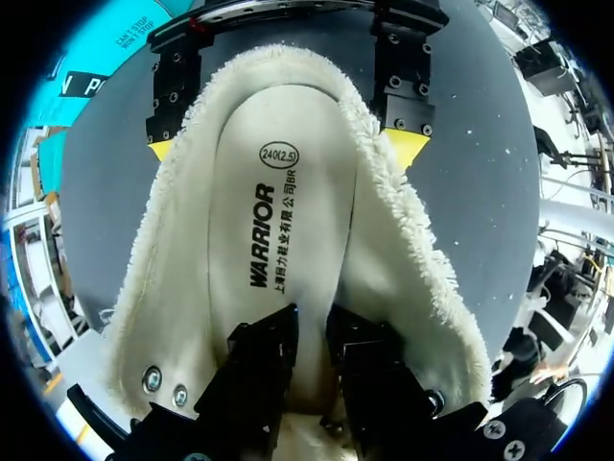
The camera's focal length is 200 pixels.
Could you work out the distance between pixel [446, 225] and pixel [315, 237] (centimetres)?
That's roughly 8.4 cm.

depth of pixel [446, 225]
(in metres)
Somewhere near 0.107 m.

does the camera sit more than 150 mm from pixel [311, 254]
no

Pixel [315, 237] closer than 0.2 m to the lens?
yes

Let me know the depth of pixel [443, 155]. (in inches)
Looks like 3.9 in.

